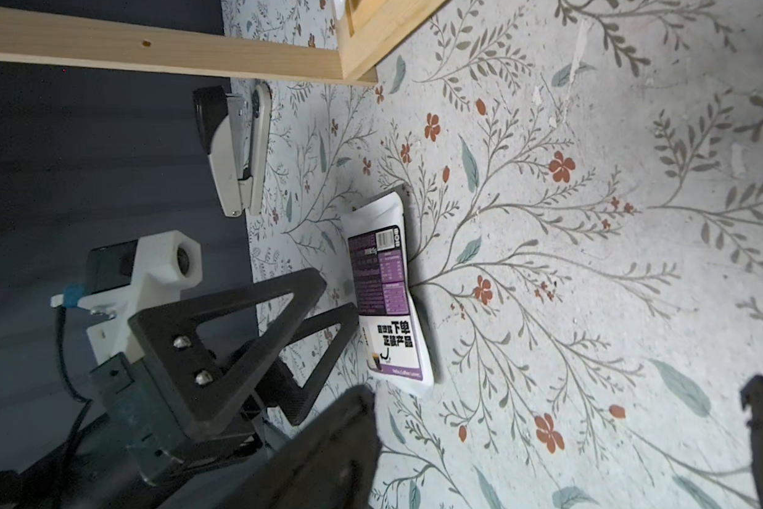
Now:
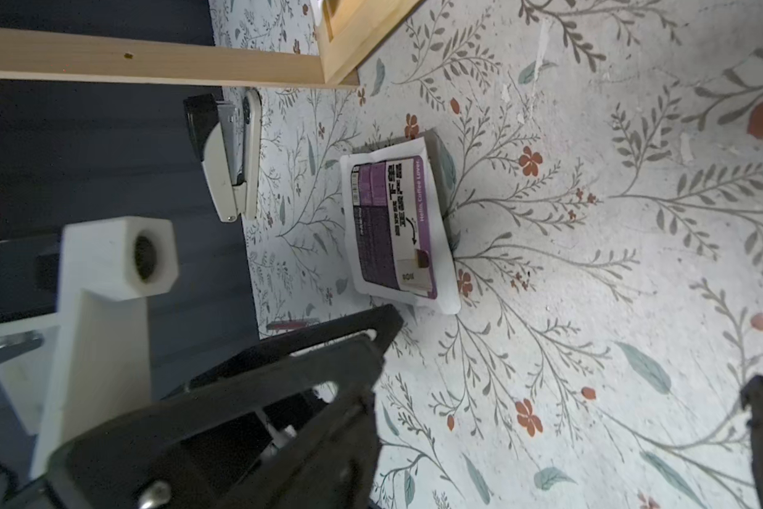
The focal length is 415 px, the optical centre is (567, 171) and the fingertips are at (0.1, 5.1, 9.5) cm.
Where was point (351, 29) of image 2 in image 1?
[374, 24]
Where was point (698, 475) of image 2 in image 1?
[738, 505]
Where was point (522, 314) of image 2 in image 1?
[546, 325]
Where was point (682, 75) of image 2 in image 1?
[736, 83]
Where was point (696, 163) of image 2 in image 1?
[748, 176]
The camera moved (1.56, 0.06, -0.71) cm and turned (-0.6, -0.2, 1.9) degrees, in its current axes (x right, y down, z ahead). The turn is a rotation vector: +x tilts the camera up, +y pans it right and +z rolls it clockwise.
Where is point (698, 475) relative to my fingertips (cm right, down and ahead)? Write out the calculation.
In image 1: (738, 505)
Lens distortion: small
Corrected for the turn = (738, 505) rotated by (0.6, 0.2, -1.9) degrees = (749, 493)
Parallax in x = 749 - 698 = 51 px
Pixels from centre = 749 - 567 = 182 px
Depth = (focal length * move right - pixels from centre * move ahead) / parallax = (415 * 1.56 - 182 * (-0.71)) / 51 = (647.4 - (-129.22)) / 51 = 776.62 / 51 = 15.2 cm
Right of the camera ≈ 4.8 cm
Down from the camera ≈ 10.4 cm
From the fingertips = (right, down, depth) - fingertips = (4.8, 10.4, 15.2) - (0.1, 5.1, 9.5) = (4.7, 5.3, 5.7) cm
Would closing now pinch that exact spot? no
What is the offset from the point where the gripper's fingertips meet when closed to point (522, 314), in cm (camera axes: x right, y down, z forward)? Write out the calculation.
In image 1: (546, 325)
Lens distortion: small
Corrected for the turn = (546, 325) rotated by (0.6, 0.2, -1.9) degrees = (553, 321)
Parallax in x = 553 - 522 = 31 px
Pixels from centre = 553 - 567 = -14 px
Depth = (focal length * move right - pixels from centre * move ahead) / parallax = (415 * 1.56 - (-14) * (-0.71)) / 31 = (647.4 - 9.94) / 31 = 637.46 / 31 = 20.6 cm
Right of the camera ≈ -2.2 cm
Down from the camera ≈ 6.6 cm
From the fingertips = (right, down, depth) - fingertips = (-2.2, 6.6, 20.6) - (0.1, 5.1, 9.5) = (-2.3, 1.5, 11.1) cm
Would closing now pinch that exact spot? no
